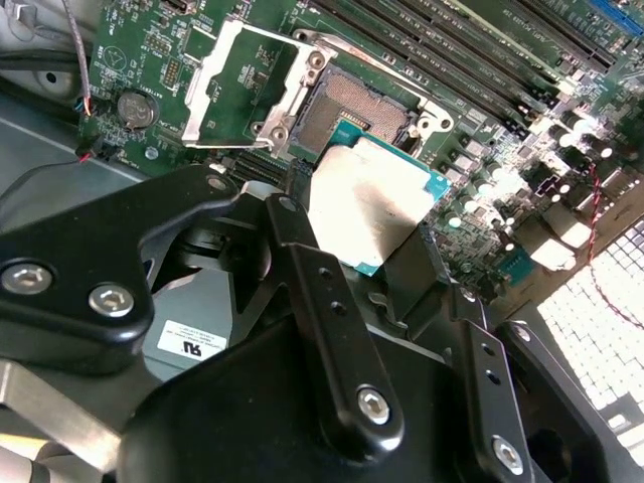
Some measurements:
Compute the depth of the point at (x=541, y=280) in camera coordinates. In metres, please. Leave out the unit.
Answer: 0.267
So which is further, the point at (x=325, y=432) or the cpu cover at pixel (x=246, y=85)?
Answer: cpu cover at pixel (x=246, y=85)
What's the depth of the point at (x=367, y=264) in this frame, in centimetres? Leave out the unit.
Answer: 16.3
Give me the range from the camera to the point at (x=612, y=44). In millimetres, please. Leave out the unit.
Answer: 205
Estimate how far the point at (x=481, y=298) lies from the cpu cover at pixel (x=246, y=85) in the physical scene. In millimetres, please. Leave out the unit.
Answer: 223
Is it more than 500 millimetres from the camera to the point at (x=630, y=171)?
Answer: no
